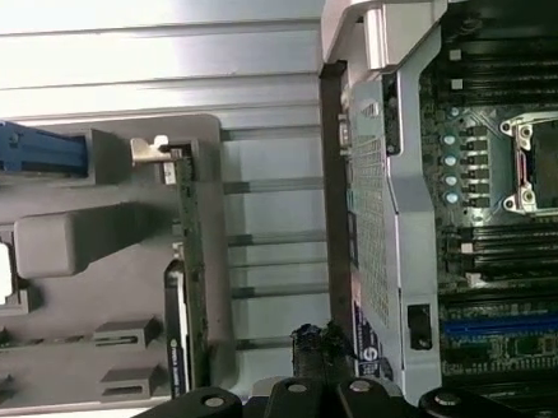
**The point at column 60, row 111 closer than the gpu at column 185, row 217?
(A) No
(B) Yes**
(A) No

**The point at column 219, row 277 closer than the point at column 13, row 161?
(A) Yes
(B) No**
(B) No

**The point at column 423, row 259 closer than the point at column 502, row 212?
(A) No
(B) Yes**
(B) Yes

**From where this photo was taken, how far away is the point at column 538, row 138?
(A) 13.9 in
(B) 21.6 in**
(A) 13.9 in

**Distance, the gpu at column 185, row 217 to the point at column 219, row 277?
(A) 2.3 in
(B) 3.5 in**
(B) 3.5 in

**Measure the straight-line distance from the point at column 423, row 259 to the point at column 13, row 161.
(A) 7.9 in
(B) 5.2 in**
(A) 7.9 in

**For this image, determine the depth of the point at column 14, row 330.
(A) 2.4 in
(B) 4.5 in
(C) 14.9 in
(D) 8.1 in**
(C) 14.9 in

